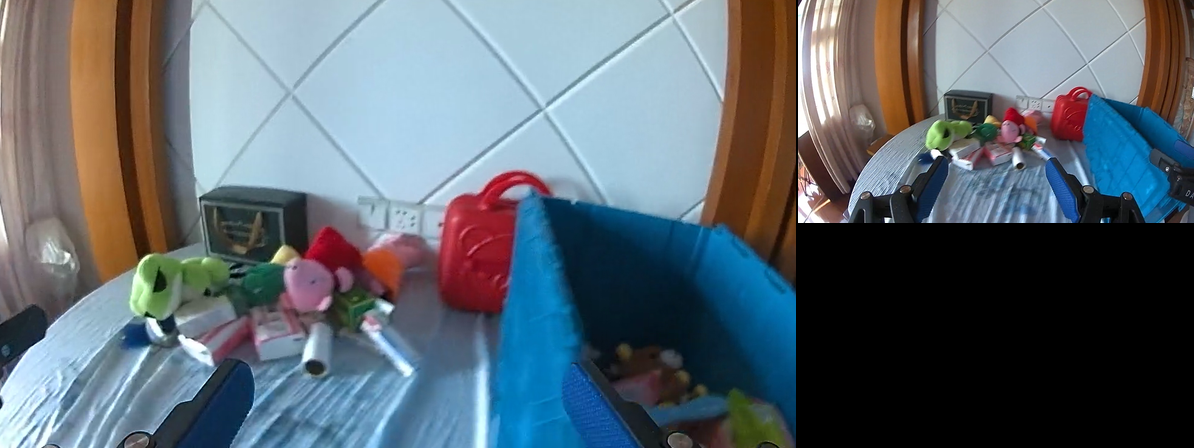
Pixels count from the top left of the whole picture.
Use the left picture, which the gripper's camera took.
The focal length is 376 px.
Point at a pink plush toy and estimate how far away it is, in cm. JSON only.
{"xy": [314, 284], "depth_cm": 64.9}
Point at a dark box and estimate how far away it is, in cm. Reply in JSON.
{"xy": [251, 221], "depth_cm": 84.8}
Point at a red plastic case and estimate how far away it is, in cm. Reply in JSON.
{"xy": [480, 251], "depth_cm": 70.9}
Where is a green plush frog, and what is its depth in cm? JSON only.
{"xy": [170, 284], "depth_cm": 55.1}
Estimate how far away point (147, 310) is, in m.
0.542
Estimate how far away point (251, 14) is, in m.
0.755
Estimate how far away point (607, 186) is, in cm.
76.4
